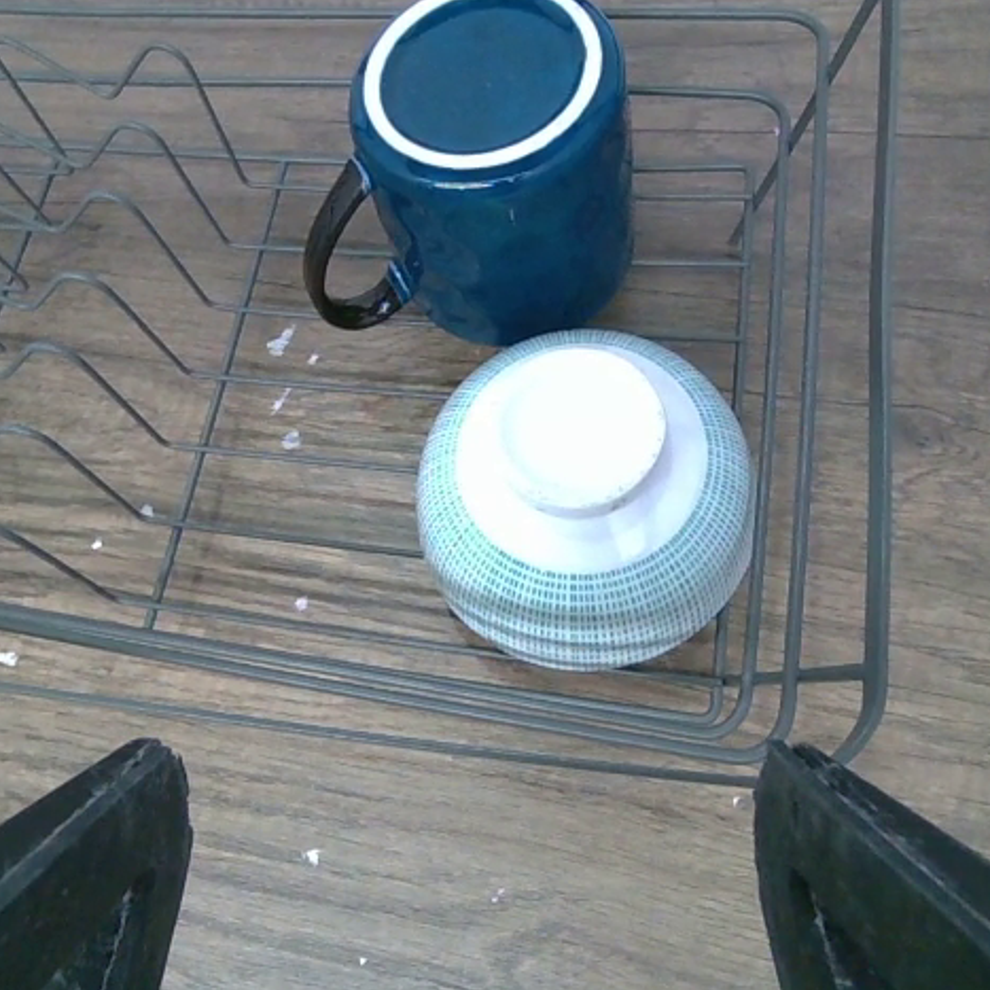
the blue mug at (488, 100) depth (from camera) (inches) = 9
gripper tip distance to the dish rack at (92, 431) (inches) = 12
the bowl at (586, 484) axial distance ahead of gripper (inches) = 5
the bowl at (586, 484) horizontal side vs hand = right
the blue mug at (488, 100) in-plane TCP correction (inches) = right by 0 / up by 3
